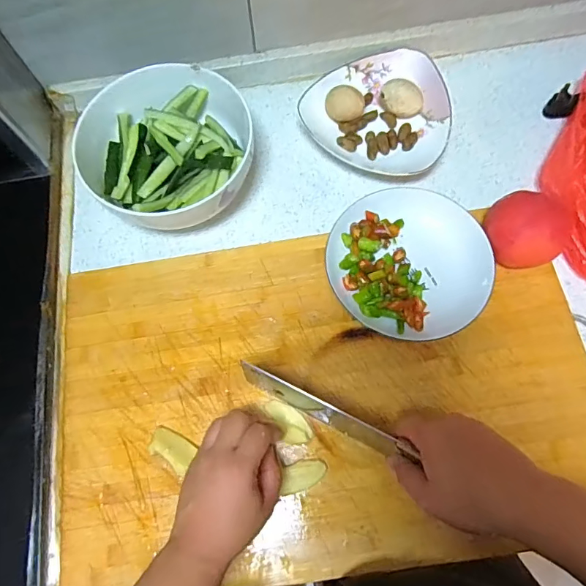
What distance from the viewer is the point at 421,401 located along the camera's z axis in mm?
465

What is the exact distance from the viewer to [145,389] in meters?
0.478

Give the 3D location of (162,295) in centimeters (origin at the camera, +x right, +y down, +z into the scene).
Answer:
(-15.3, 0.2, 51.0)

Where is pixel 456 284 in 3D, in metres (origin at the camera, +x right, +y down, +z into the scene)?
(0.177, -0.009, 0.488)

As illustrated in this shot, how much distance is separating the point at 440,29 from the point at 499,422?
0.501 meters

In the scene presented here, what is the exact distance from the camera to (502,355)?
0.480m

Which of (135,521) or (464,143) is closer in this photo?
(135,521)

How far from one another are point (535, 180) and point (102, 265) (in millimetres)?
548

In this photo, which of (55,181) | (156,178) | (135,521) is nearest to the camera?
(135,521)

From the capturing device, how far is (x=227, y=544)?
0.350m

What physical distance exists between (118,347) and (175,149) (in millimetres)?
241

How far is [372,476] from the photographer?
44.2 centimetres

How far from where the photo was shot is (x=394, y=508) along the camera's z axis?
431mm

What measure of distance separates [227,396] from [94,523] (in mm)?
179

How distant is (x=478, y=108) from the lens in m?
0.604

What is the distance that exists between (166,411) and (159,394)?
0.021 metres

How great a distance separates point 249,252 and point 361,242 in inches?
5.18

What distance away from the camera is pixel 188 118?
1.786 ft

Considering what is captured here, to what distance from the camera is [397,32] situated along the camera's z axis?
59.6 centimetres

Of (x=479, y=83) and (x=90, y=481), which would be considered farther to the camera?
(x=479, y=83)

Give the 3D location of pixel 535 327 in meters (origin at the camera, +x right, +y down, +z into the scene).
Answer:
(0.257, 0.036, 0.485)

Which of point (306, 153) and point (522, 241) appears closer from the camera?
point (522, 241)

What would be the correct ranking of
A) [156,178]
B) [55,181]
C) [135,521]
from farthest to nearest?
[55,181]
[156,178]
[135,521]
